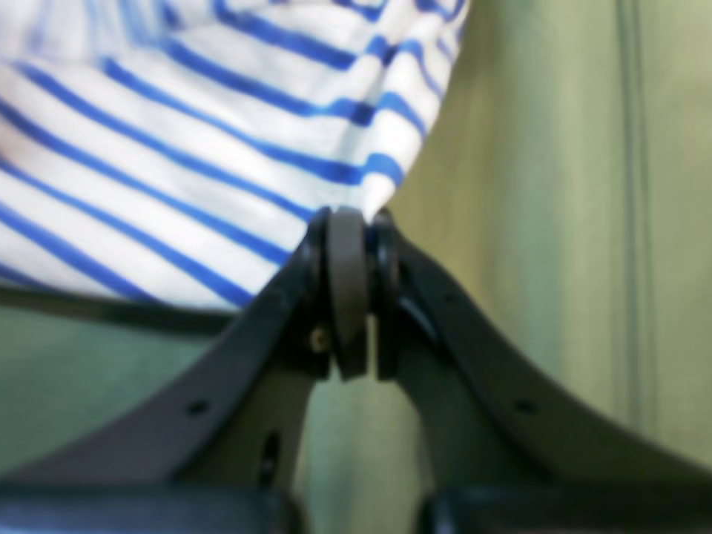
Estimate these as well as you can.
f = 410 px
Prompt: How far back from the lens is the t-shirt located at [147, 147]?
Response: 142 millimeters.

Prompt: For this photo, is the spot at [252, 167] or the spot at [647, 214] closer to the camera?
Response: The spot at [252, 167].

Prompt: how about the spot at [696, 346], is it farther than 60 millimeters from the camera
Response: Yes.

Prompt: Work out whether the spot at [710, 99] or the spot at [3, 257] is the more distant one.
Response: The spot at [710, 99].

